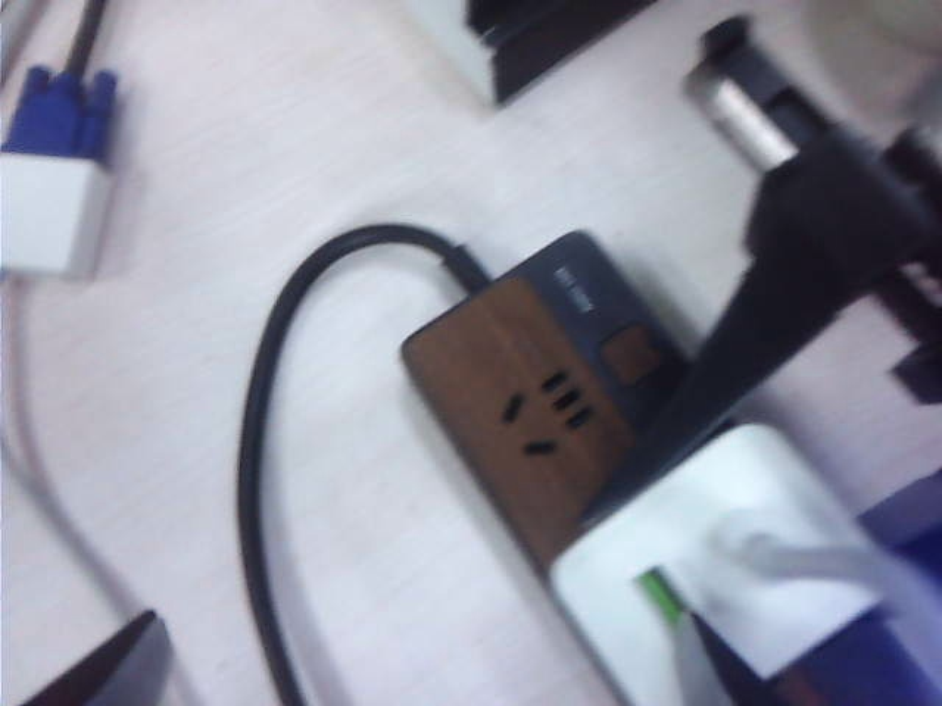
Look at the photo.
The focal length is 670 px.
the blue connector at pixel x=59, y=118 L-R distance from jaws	left by 14.0cm
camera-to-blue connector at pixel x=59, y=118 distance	23.3cm
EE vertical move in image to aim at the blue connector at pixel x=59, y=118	up
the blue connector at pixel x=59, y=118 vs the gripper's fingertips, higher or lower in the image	higher
